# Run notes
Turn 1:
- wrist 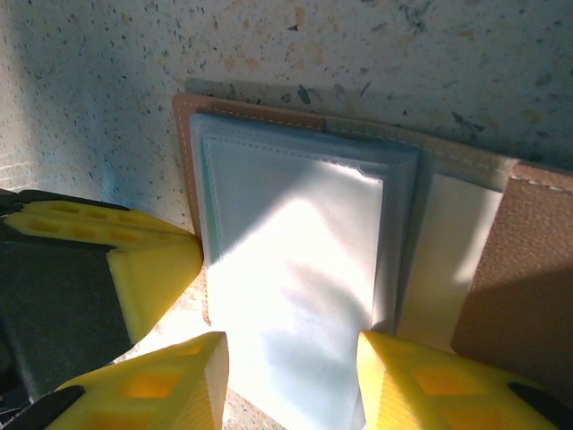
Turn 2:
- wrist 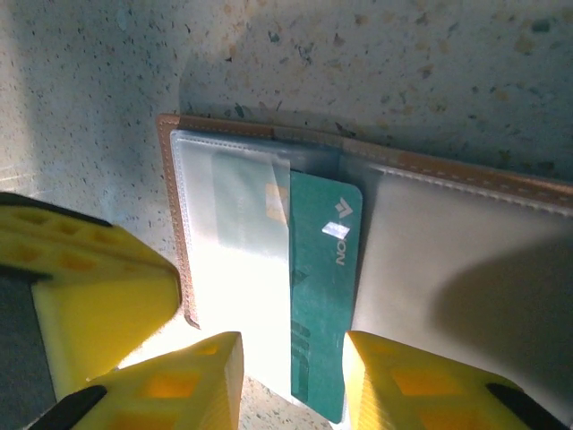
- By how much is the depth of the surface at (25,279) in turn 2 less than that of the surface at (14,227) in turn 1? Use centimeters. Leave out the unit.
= 2.5
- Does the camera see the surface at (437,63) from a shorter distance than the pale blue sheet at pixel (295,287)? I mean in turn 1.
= yes
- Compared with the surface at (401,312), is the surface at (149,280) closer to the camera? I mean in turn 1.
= no
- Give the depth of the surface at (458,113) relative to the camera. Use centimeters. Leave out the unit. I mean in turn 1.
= 7.0
